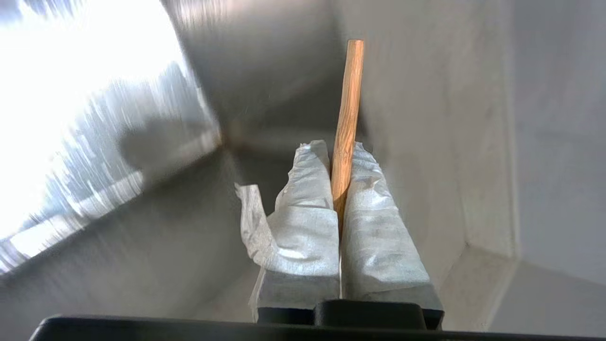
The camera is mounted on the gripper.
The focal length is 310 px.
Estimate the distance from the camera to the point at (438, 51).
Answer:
0.275 meters
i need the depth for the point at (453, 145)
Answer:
0.315 meters
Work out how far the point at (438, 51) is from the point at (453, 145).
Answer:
0.096 meters
